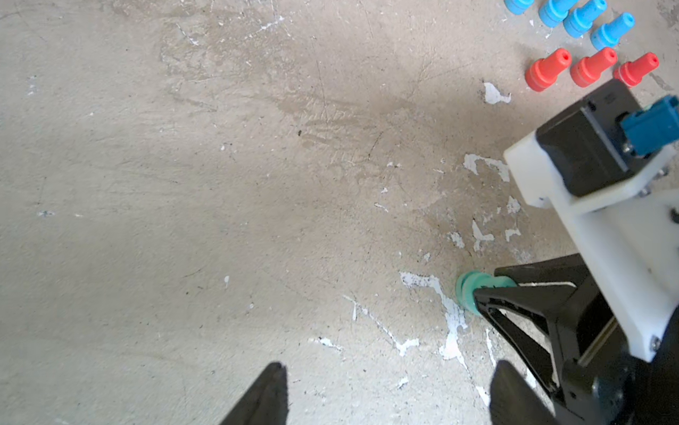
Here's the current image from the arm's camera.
(1) Estimate the camera's range to the spot at x=538, y=79.
Solution: 30.4 centimeters
(2) What's farther from the viewpoint: the spot at x=100, y=275 or the spot at x=663, y=229?
Solution: the spot at x=100, y=275
(3) Not the pixel distance, the real one: how far is the spot at x=181, y=130 from the spot at x=100, y=275?
Solution: 8.5 centimeters
(4) Length of the straight line joining the spot at x=538, y=79 and the spot at x=576, y=326?
Solution: 24.6 centimeters
